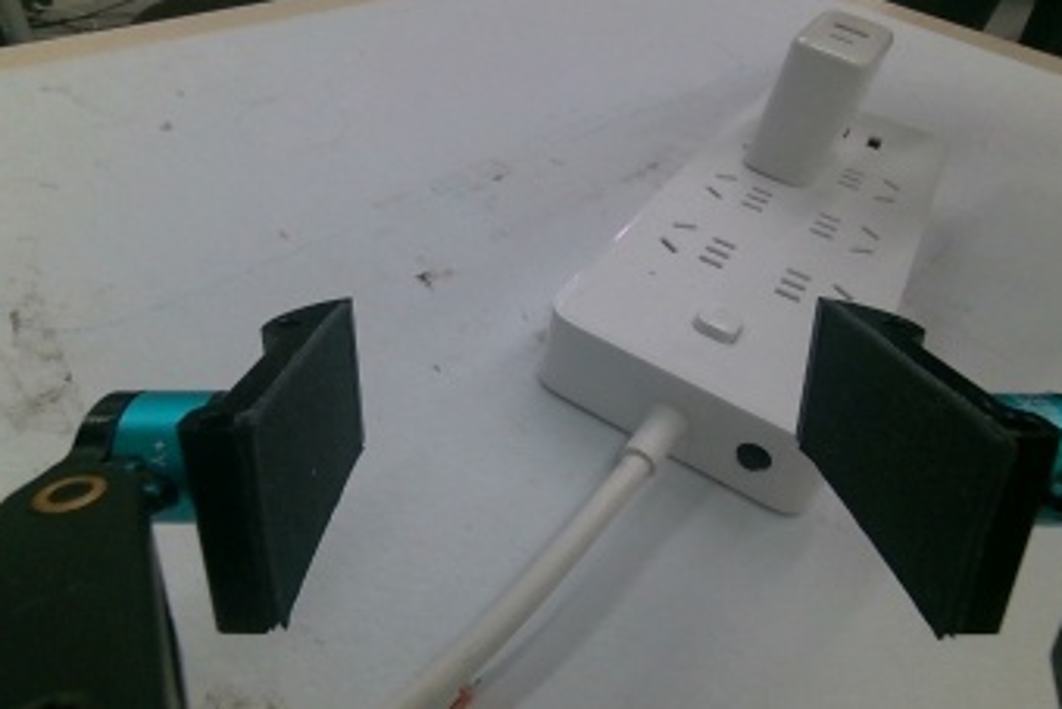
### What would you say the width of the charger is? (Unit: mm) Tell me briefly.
It's about 28 mm across.

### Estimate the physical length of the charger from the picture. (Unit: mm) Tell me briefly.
Around 64 mm long.

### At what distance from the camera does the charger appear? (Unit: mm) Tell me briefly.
Maybe 233 mm.

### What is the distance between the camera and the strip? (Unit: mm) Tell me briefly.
Around 211 mm.

